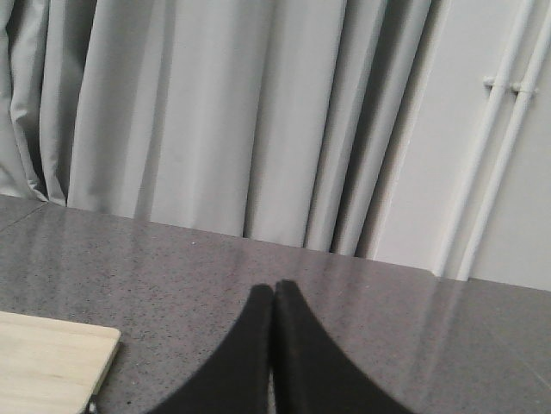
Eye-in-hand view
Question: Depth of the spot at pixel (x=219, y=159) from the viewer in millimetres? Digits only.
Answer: 703

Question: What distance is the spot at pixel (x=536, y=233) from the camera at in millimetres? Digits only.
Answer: 782

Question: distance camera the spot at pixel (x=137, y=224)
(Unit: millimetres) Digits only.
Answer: 691

